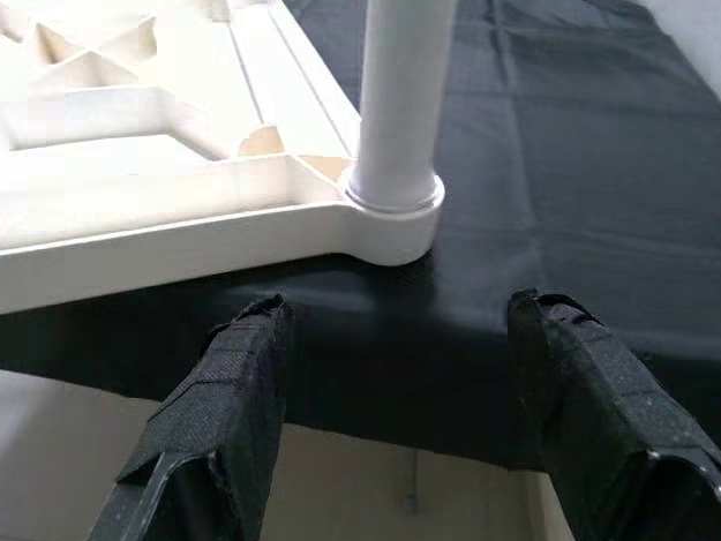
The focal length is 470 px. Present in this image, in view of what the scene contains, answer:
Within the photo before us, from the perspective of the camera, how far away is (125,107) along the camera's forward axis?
0.300 metres

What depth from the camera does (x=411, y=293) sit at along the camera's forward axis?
0.737 ft

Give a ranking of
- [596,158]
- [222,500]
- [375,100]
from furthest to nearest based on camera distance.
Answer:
[596,158]
[375,100]
[222,500]

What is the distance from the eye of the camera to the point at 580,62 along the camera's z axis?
1.496 ft

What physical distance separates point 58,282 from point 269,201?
103 millimetres

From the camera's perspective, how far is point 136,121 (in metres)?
0.303

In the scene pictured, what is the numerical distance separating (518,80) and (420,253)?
0.886ft

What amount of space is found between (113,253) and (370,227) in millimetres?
113

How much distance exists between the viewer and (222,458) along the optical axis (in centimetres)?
6.1

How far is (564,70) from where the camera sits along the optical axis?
440 millimetres

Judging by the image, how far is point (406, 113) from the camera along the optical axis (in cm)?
19.1

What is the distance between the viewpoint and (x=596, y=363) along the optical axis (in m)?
0.071

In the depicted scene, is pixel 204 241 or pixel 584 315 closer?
pixel 584 315

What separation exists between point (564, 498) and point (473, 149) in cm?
28.2

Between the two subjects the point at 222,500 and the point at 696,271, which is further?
the point at 696,271

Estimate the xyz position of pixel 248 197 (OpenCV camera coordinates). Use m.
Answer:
(-0.058, -0.038, 0.241)

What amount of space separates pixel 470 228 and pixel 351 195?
76 mm

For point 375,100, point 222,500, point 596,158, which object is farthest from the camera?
point 596,158

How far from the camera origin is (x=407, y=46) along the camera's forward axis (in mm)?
172

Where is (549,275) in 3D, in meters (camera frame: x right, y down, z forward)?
(0.097, 0.002, 0.240)

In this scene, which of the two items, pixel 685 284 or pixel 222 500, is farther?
pixel 685 284

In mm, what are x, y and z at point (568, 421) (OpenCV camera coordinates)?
(33, 24, 75)

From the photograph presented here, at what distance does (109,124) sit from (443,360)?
258 millimetres
